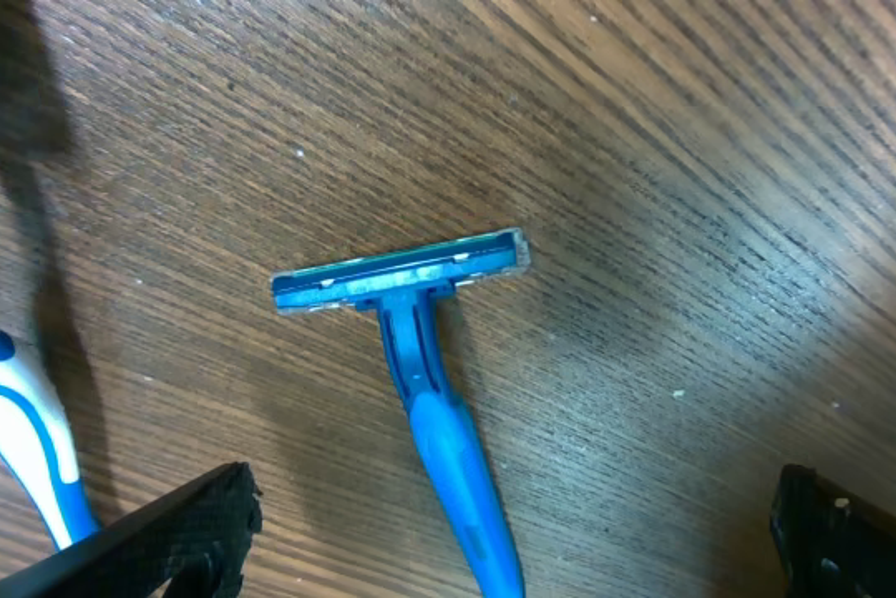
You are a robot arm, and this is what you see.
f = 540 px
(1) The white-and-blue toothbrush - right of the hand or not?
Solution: No
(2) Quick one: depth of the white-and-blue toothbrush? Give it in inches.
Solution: 3.9
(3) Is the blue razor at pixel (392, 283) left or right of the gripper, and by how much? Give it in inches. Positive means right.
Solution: -0.7
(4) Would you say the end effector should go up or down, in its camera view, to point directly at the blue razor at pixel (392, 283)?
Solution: up
